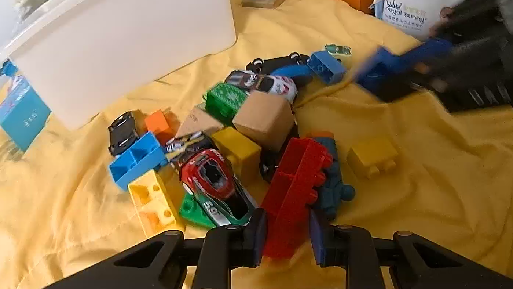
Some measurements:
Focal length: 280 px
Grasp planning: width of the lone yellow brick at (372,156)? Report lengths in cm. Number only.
3.8
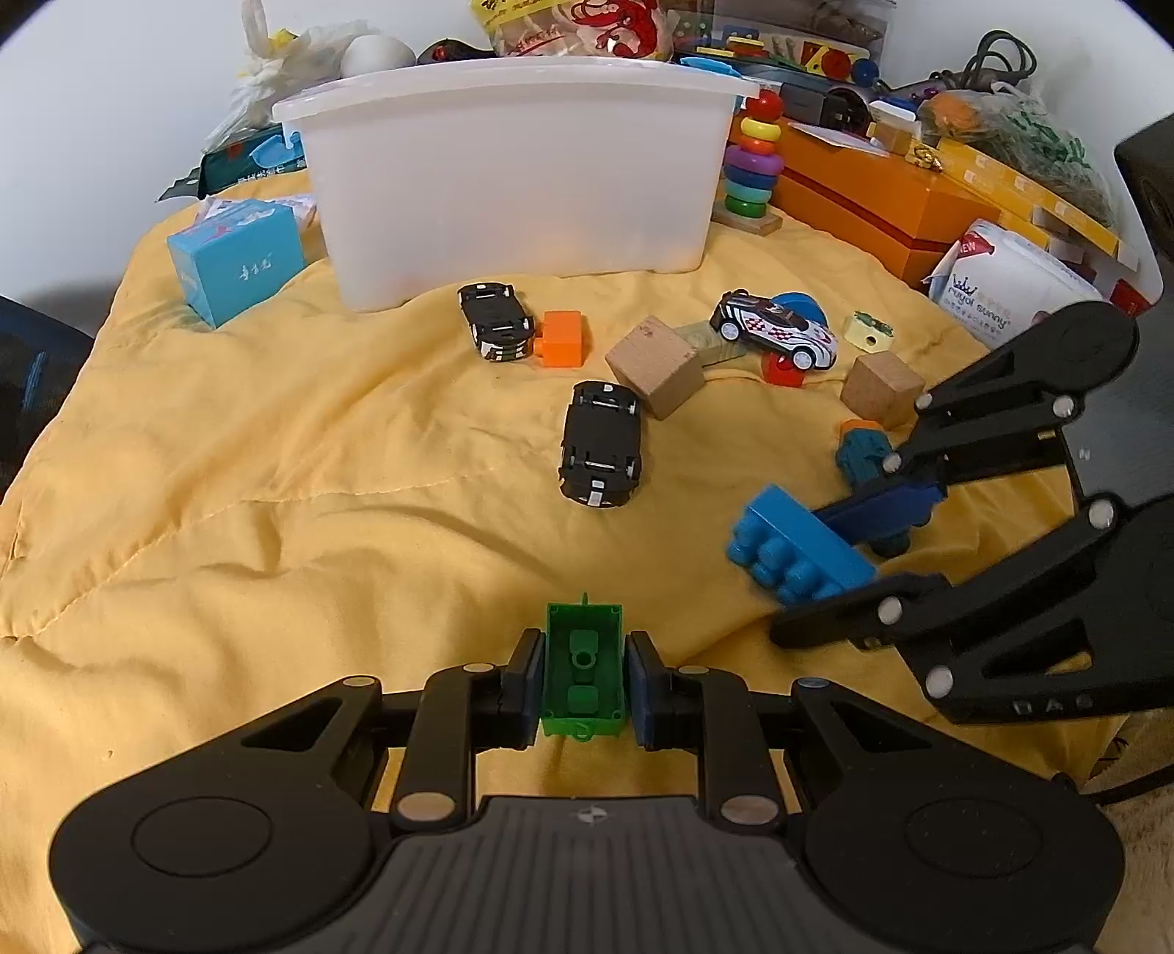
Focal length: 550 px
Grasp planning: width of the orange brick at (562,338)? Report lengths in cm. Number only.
2.5
